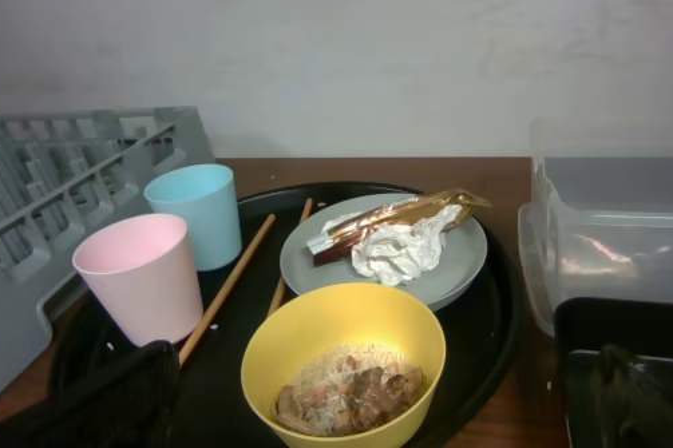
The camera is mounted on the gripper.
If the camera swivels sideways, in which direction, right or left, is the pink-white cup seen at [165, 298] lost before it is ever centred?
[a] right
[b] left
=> a
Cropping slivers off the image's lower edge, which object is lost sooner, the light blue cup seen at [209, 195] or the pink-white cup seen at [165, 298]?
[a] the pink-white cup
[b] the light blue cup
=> a
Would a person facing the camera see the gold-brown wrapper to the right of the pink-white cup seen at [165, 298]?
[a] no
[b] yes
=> a
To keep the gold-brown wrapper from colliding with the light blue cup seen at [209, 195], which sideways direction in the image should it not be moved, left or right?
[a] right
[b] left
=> b
